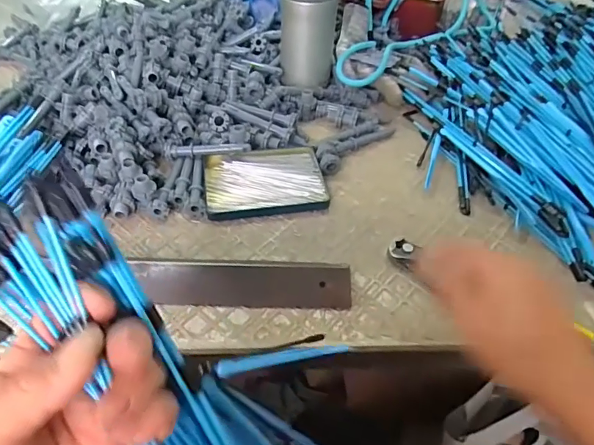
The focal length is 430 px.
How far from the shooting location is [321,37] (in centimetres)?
54.5

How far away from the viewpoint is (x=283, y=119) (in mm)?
514

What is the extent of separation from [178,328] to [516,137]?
1.314 feet

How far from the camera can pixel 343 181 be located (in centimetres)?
48.5

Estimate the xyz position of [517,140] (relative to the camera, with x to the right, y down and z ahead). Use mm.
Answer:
(236, -89, 481)

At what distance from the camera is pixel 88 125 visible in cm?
47.4

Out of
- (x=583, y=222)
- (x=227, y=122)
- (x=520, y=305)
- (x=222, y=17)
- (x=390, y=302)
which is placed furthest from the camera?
(x=222, y=17)

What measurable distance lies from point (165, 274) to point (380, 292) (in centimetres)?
18.8

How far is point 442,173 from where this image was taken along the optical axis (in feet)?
1.632

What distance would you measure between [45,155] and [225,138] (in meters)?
0.188

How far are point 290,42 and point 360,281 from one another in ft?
1.065

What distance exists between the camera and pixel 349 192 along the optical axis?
47.3 cm

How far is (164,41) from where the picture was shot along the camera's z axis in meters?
0.548

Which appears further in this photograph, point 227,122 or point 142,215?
point 227,122

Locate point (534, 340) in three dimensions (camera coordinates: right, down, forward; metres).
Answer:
(0.130, 0.065, 0.246)

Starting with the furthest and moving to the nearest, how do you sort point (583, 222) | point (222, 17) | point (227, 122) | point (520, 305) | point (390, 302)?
1. point (222, 17)
2. point (227, 122)
3. point (583, 222)
4. point (390, 302)
5. point (520, 305)

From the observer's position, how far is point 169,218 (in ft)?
1.419

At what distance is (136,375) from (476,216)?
1.248 ft

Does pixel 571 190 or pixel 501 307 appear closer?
pixel 501 307

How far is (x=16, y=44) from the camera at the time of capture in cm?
63.4

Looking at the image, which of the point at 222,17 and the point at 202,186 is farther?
the point at 222,17

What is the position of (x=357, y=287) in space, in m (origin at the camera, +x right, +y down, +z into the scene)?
(0.054, 0.058, 0.390)

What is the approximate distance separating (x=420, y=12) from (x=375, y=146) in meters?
0.292
